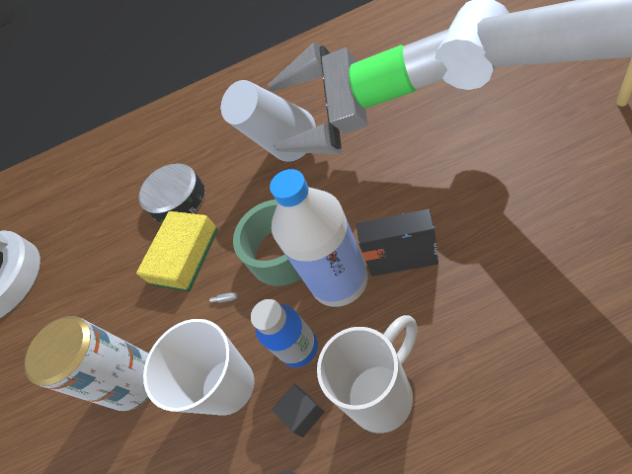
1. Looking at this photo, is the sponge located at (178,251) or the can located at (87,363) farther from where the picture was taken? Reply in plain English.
That would be the sponge.
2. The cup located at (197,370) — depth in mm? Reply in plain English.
Roughly 496 mm from the viewpoint.
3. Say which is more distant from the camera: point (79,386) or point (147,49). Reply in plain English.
Point (147,49) sits farther back.
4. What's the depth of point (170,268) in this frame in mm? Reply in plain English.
Around 564 mm.
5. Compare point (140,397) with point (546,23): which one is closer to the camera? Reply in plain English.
Point (546,23) is in front.
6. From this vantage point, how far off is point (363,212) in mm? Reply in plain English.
Around 569 mm.
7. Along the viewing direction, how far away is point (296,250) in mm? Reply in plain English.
411 mm.
